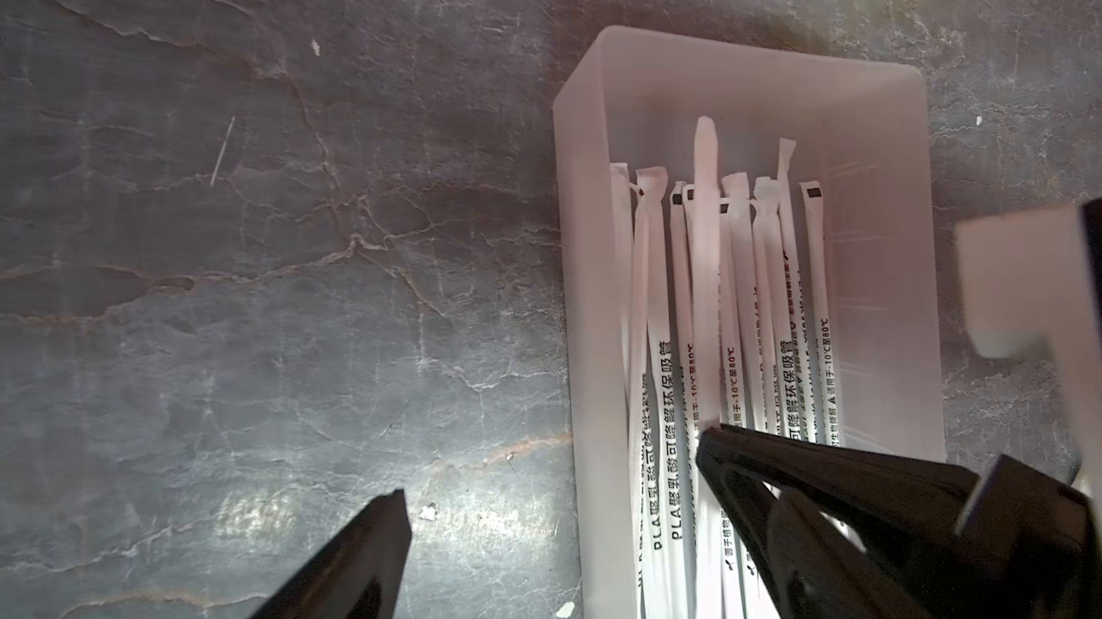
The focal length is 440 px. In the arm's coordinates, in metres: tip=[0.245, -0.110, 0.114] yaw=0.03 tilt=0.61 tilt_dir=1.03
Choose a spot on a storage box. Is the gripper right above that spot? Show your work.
Storage box: pixel (876, 131)
Spot straight below the gripper: (501, 395)
Offset right in the image ≈ 0.192 m
Offset up in the image ≈ 0.122 m
Image right, in the arm's axes = (cos(yaw), sin(yaw)) = (cos(0.03), sin(0.03)) = (1.000, 0.030)
Image up, in the arm's axes = (-sin(yaw), cos(yaw)) = (-0.030, 1.000)
Move = offset right * image right + offset up * image up = 0.192 * (1.000, 0.030) + 0.122 * (-0.030, 1.000) = (0.188, 0.128) m
New position = tip + move = (0.245, -0.110) + (0.188, 0.128) = (0.433, 0.018) m
Distance to move = sqrt(0.188^2 + 0.128^2) = 0.227 m
Lined up (within 0.02 m)? 0.227 >= 0.02, so no
